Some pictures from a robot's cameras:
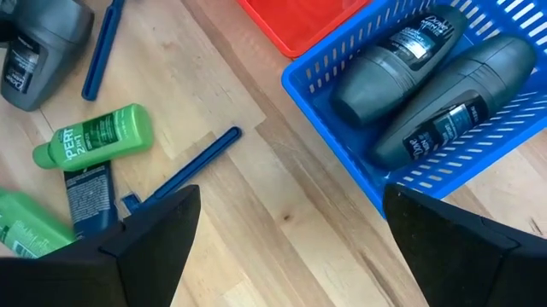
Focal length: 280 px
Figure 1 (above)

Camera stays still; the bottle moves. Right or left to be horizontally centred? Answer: right
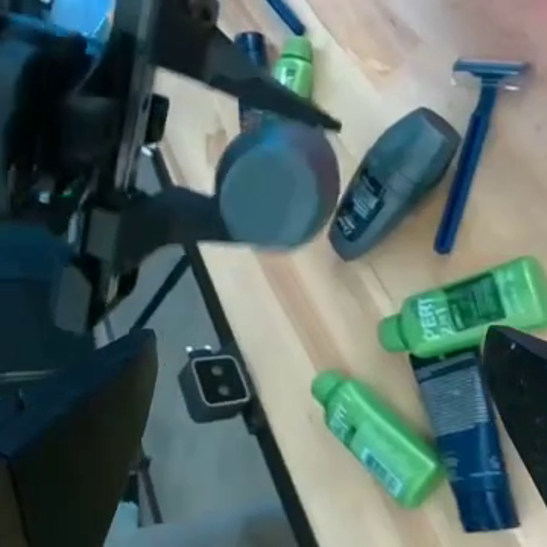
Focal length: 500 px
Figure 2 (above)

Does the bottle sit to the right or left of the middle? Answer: right
